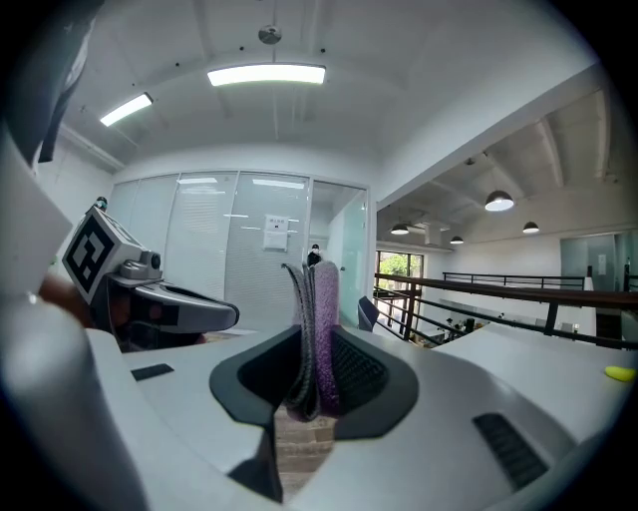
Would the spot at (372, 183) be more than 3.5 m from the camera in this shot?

No

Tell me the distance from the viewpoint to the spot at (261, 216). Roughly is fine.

~2.0 m

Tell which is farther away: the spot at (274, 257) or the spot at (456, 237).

The spot at (456, 237)

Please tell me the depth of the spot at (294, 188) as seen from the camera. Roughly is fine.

~2.1 m

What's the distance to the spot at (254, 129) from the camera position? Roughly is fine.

~2.1 m

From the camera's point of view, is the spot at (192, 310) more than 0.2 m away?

No

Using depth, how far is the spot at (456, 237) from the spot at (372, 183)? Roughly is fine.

~5.0 m

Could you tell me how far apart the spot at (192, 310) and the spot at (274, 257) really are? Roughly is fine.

~2.0 m

